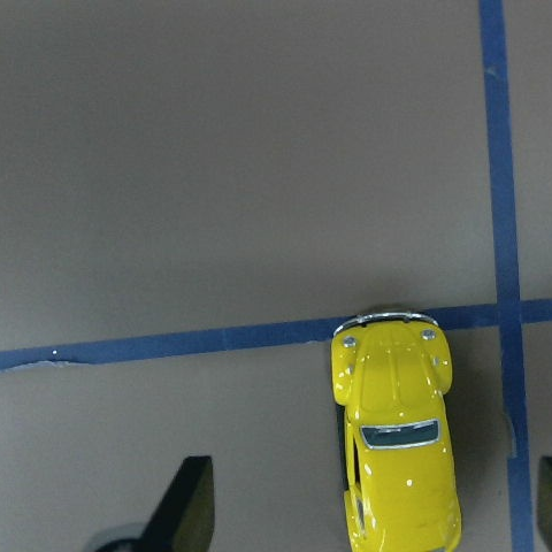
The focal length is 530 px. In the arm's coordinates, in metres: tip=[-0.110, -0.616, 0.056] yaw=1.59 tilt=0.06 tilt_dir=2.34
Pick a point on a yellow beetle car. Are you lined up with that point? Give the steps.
Yellow beetle car: pixel (390, 357)
Where the gripper would land: (363, 434)
Offset right in the image: about 0.010 m
Offset up in the image: about 0.026 m
Image right, in the arm's axes = (cos(yaw), sin(yaw)) = (cos(1.59), sin(1.59)) = (-0.019, 1.000)
Image up, in the arm's axes = (-sin(yaw), cos(yaw)) = (-1.000, -0.019)
Move = offset right * image right + offset up * image up = 0.010 * (-0.019, 1.000) + 0.026 * (-1.000, -0.019) = (-0.026, 0.010) m
New position = tip + move = (-0.110, -0.616) + (-0.026, 0.010) = (-0.136, -0.606) m
Distance to move = sqrt((-0.026)^2 + 0.010^2) = 0.028 m
Lined up (within 0.02 m)? 0.028 >= 0.02, so no
